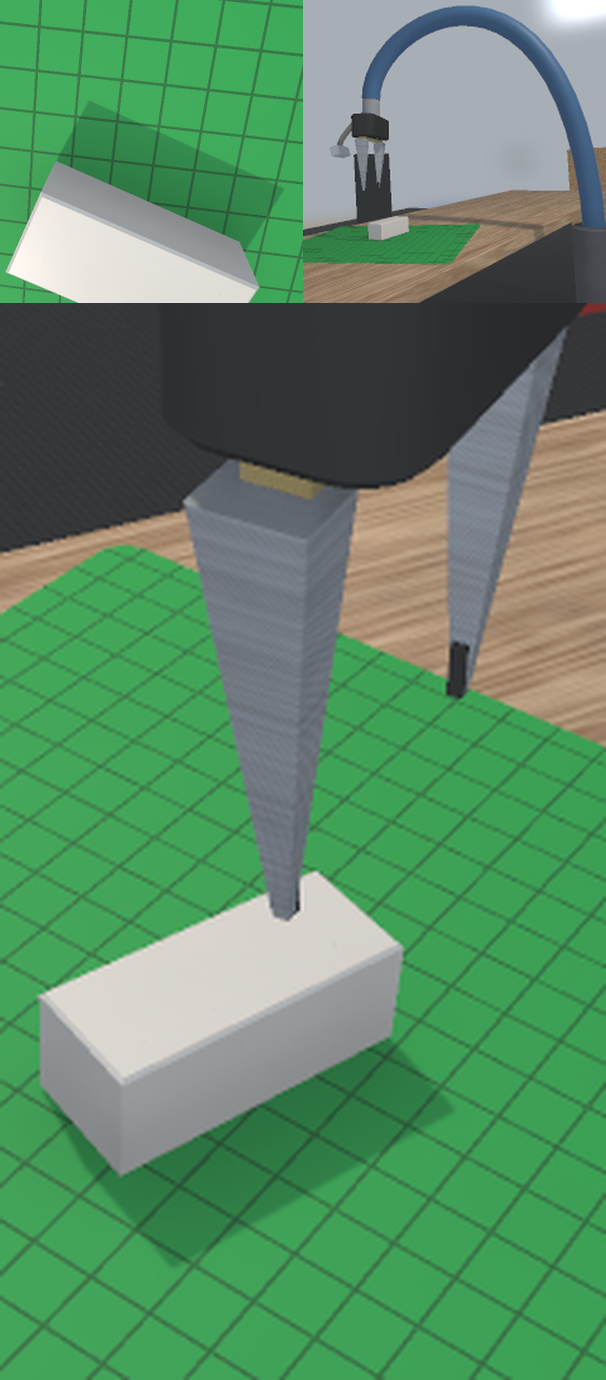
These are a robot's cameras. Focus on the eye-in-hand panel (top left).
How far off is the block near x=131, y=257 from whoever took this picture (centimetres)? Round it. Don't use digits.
Eighteen centimetres
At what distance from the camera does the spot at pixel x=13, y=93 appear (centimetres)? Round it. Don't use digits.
Twenty centimetres
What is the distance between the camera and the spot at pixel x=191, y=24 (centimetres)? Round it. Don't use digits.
Nineteen centimetres
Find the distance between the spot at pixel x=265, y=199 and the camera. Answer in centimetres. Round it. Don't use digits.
Twenty-two centimetres
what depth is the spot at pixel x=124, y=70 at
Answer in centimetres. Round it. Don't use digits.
Twenty centimetres
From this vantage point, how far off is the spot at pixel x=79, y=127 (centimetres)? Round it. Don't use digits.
Twenty centimetres
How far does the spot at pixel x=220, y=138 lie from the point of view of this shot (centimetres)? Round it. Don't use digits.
Twenty-one centimetres
